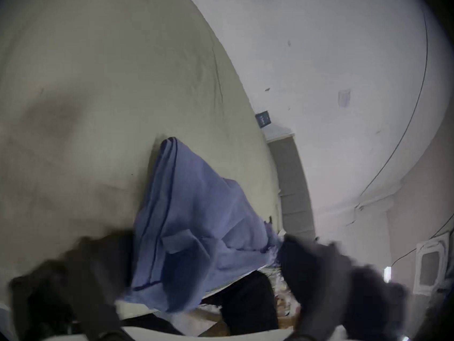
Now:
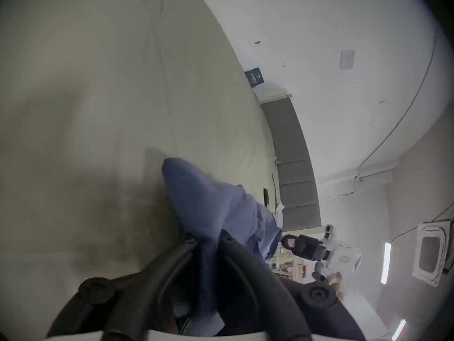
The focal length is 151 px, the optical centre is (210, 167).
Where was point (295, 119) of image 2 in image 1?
[296, 156]
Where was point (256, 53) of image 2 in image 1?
[266, 99]
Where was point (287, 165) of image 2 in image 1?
[288, 196]
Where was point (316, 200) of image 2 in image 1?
[314, 226]
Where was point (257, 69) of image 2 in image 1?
[266, 112]
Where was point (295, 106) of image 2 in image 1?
[296, 143]
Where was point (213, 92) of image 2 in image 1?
[244, 147]
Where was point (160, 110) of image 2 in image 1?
[231, 167]
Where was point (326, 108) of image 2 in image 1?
[325, 144]
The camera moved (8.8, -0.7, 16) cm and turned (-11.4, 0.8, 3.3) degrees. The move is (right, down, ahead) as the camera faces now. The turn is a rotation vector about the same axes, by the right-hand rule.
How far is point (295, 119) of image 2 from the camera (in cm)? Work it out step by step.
In image 1: (296, 156)
Lens distortion: too large to triangulate
Depth ≈ 109.9 cm
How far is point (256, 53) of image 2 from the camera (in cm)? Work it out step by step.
In image 1: (266, 99)
Lens distortion: too large to triangulate
Depth ≈ 89.1 cm
